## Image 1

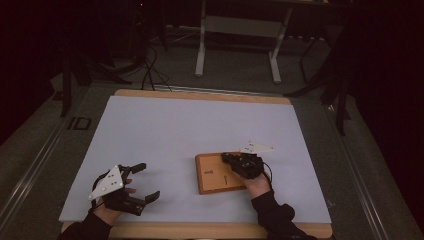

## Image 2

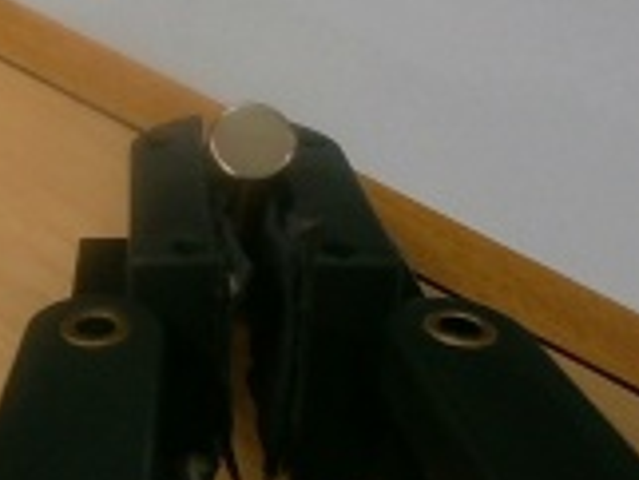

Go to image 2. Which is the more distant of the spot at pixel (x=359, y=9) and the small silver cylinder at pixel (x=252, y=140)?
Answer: spot at pixel (x=359, y=9)
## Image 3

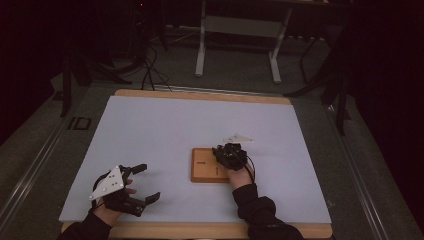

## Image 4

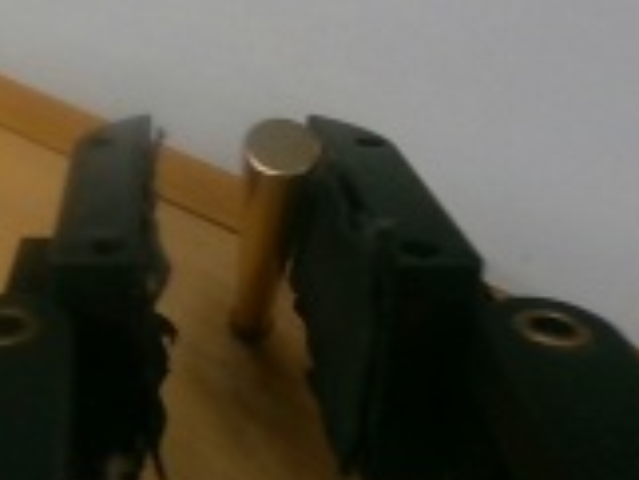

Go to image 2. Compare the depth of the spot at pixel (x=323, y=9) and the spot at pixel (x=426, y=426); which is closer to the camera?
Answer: spot at pixel (x=426, y=426)
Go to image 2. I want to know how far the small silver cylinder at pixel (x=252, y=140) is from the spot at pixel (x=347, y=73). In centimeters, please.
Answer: 14.8
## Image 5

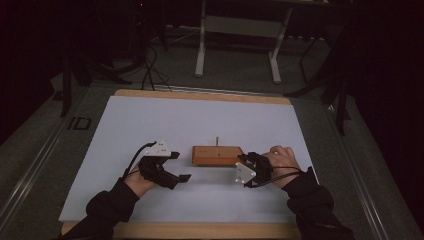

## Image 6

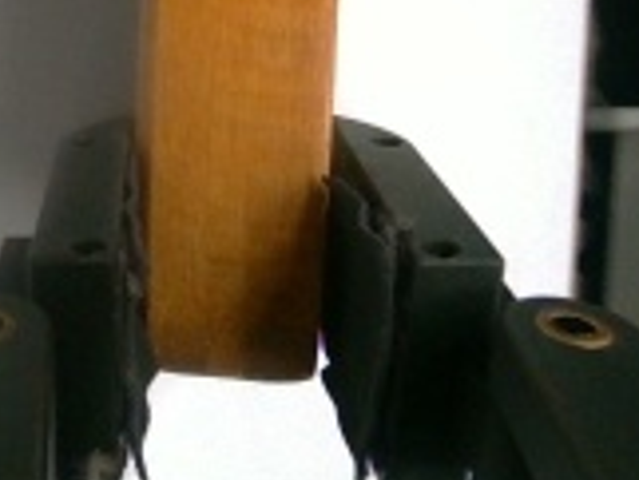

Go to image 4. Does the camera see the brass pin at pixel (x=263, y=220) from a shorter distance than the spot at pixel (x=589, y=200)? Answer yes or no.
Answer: yes
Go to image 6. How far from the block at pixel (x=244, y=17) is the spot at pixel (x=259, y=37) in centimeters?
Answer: 0.3
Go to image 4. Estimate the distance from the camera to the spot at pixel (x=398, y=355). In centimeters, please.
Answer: 7.9
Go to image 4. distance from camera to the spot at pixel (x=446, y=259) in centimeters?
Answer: 7.7
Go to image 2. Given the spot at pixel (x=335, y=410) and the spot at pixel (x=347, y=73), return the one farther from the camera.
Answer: spot at pixel (x=347, y=73)
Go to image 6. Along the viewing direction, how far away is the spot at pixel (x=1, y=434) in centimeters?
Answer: 5.8
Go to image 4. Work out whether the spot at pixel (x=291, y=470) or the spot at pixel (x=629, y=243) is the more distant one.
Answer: spot at pixel (x=629, y=243)
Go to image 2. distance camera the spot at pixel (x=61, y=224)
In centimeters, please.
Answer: 9.8
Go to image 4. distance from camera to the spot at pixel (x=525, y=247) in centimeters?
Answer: 15.6
